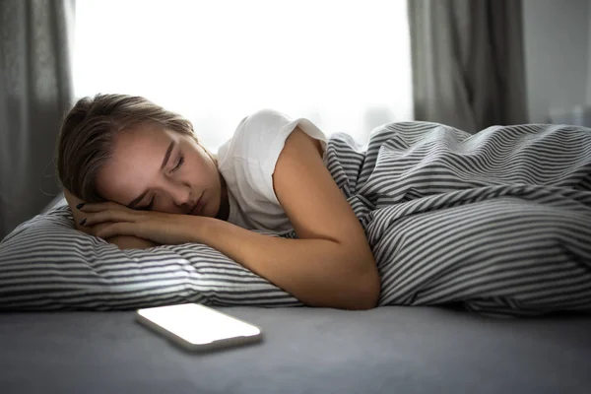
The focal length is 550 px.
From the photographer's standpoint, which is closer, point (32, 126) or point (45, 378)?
point (45, 378)

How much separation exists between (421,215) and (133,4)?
5.83 ft

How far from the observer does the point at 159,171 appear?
1155 millimetres

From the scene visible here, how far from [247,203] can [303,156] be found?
0.72ft

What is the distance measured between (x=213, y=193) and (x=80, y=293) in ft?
1.33

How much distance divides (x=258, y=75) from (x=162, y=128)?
123 centimetres

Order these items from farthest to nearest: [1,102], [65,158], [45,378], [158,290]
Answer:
[1,102], [65,158], [158,290], [45,378]

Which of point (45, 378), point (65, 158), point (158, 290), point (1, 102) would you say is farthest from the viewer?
point (1, 102)

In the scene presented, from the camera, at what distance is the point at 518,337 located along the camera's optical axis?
2.34 ft

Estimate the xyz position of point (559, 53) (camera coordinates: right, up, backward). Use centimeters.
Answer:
(122, 66, -256)

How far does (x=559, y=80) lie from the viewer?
2.57 meters

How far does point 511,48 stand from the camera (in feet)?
7.83

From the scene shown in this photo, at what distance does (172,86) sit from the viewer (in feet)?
7.66

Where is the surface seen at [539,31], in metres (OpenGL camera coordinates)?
(1.12, 0.76, -2.55)

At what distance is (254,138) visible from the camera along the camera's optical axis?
1167 millimetres

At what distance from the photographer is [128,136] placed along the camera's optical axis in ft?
3.86

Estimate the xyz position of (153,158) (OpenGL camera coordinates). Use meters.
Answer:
(-0.30, 0.08, -1.15)

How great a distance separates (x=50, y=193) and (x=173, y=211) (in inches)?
50.0

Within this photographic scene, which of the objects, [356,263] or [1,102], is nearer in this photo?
[356,263]

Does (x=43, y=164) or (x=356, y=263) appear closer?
(x=356, y=263)

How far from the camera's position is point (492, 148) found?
1.27m

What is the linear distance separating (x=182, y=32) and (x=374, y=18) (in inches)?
32.5

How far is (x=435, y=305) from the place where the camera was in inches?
36.4
